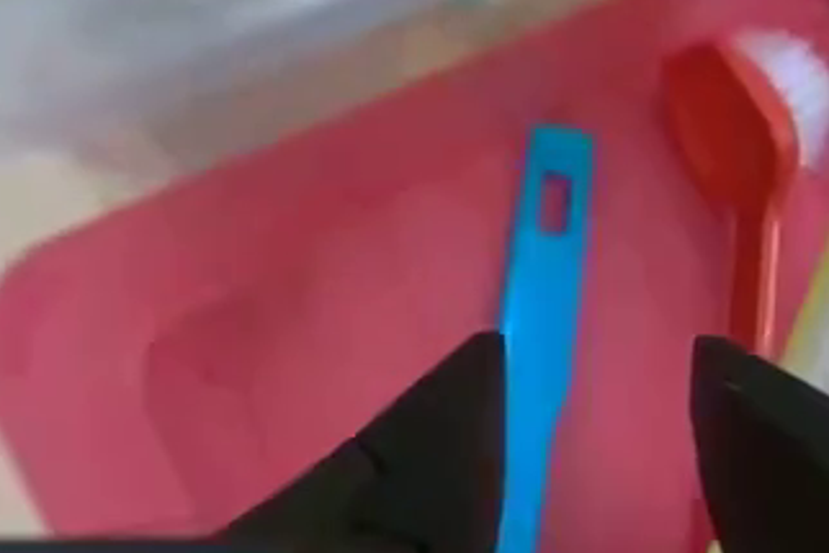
Looking down the gripper's axis, the fingertips are behind the blue brush at (534, 363) by 0.087 meters.
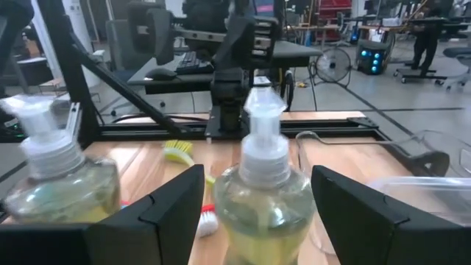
Looking down the gripper's axis, the fingertips are behind the bottle at (259, 193) by 0.018 meters.
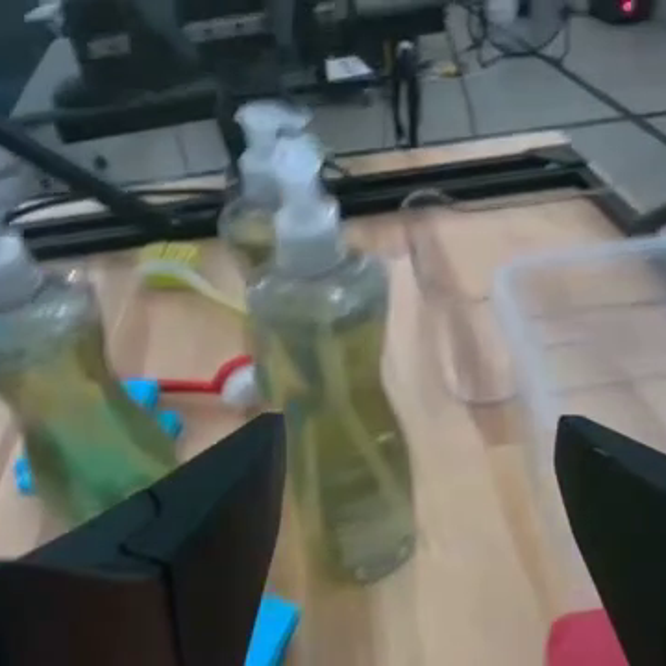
Looking down the gripper's axis, the fingertips are behind the bottles at (326, 407) by 0.145 meters.
